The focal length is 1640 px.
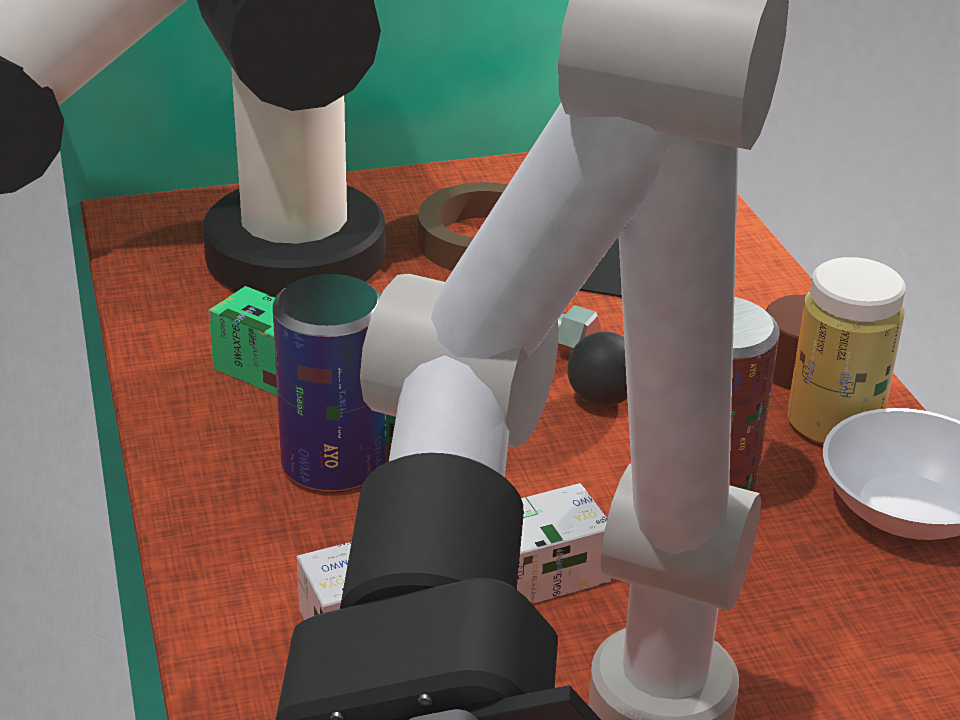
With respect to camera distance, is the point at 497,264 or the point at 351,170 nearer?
the point at 497,264

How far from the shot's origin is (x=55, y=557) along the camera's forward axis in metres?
2.140

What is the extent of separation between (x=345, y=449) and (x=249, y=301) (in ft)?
0.536

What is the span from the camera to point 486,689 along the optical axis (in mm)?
523

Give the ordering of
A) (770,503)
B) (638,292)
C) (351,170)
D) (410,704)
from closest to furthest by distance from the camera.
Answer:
1. (410,704)
2. (638,292)
3. (770,503)
4. (351,170)

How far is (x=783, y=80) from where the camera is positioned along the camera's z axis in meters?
3.451

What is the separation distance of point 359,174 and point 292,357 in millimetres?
432

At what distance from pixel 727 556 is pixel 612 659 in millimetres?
119

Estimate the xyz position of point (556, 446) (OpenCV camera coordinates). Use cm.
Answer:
(4.9, 5.6, 105.4)

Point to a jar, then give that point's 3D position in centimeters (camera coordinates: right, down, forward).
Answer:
[845, 344], at (22.5, -1.0, 101.1)

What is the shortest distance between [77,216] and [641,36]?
87.8cm

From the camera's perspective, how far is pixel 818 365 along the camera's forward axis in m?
1.029

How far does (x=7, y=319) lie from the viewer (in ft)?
8.570

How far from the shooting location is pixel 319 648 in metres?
0.559

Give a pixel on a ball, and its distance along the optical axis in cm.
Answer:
(599, 369), 106.1 cm

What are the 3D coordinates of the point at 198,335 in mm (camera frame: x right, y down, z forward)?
(-198, -17, 1152)

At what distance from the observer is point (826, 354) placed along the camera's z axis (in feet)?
3.349

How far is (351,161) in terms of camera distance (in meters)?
1.360

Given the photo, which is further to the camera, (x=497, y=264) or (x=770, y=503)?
(x=770, y=503)
